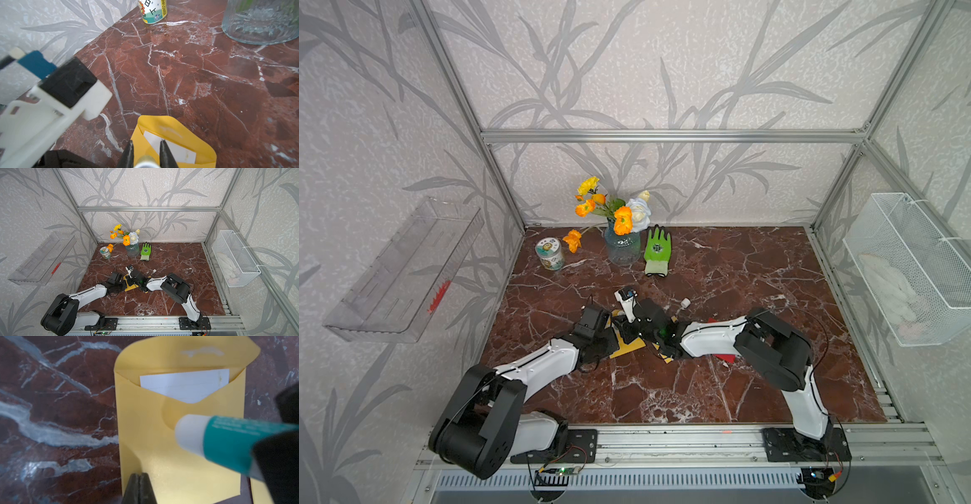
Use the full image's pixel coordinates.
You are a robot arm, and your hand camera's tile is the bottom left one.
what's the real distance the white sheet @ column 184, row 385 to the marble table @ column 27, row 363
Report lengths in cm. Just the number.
9.7

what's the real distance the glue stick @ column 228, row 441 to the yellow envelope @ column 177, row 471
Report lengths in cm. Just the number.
6.1

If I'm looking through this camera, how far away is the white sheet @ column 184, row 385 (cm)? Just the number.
10.3

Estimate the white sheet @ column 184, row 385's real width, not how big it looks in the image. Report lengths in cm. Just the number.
2.2

